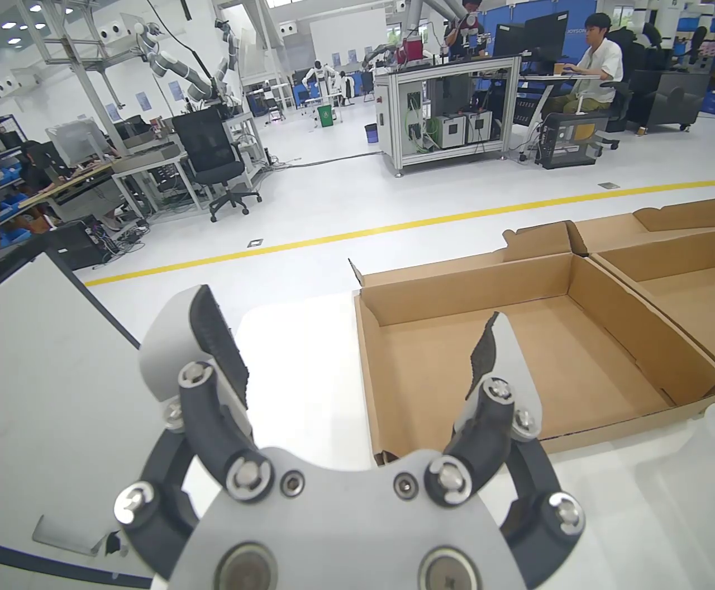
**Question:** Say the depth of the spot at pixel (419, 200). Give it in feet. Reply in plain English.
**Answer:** Approximately 7.9 feet.

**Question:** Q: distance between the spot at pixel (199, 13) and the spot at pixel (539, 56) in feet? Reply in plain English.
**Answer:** Straight line: 13.1 feet.

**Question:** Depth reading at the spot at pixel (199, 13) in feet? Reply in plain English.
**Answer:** 10.0 feet or so.

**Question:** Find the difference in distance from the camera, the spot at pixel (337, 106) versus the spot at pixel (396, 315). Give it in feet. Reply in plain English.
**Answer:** Looks like 17.9 feet.

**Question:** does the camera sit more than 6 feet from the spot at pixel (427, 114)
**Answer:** yes

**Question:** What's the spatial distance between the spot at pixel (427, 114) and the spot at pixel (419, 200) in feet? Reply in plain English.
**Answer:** I get 4.1 feet.

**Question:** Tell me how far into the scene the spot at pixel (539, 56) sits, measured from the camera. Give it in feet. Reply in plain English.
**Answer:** Close to 7.2 feet.

